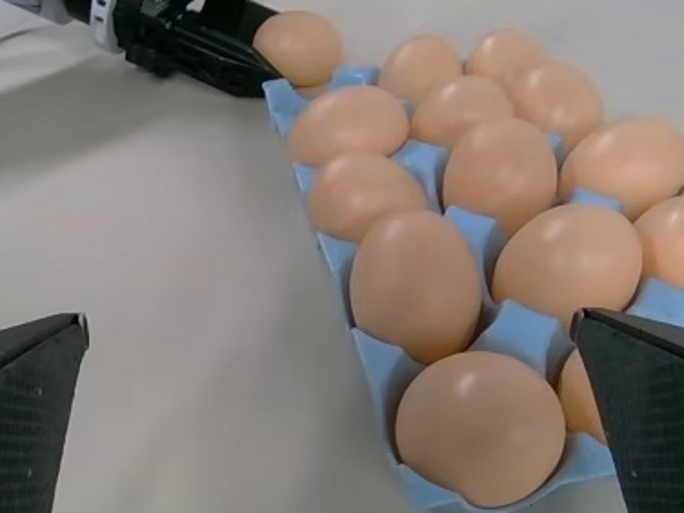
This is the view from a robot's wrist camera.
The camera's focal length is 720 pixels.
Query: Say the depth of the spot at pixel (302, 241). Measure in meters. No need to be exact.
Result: It's roughly 0.30 m from the lens.
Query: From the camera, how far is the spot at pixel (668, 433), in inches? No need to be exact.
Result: Its depth is about 3 in.
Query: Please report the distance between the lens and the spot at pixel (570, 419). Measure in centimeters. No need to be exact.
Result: Roughly 19 cm from the viewpoint.
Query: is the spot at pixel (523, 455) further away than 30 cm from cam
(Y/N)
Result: N.
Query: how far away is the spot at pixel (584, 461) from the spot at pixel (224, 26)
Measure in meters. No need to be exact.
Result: That's roughly 0.31 m.
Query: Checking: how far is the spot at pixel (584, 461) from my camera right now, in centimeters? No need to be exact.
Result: Approximately 18 cm.
